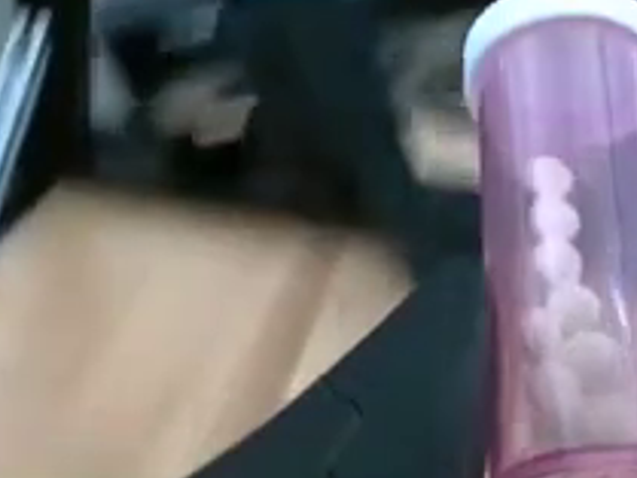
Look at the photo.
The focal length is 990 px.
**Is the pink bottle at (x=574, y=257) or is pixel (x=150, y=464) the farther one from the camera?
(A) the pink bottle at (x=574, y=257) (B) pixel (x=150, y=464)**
B

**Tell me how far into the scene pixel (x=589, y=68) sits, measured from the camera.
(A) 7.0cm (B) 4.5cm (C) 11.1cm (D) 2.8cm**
C

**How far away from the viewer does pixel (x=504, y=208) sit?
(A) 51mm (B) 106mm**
B

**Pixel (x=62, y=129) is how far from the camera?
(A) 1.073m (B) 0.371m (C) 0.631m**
C

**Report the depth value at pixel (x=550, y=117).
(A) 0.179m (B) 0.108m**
B

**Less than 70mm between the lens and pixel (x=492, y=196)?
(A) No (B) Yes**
A

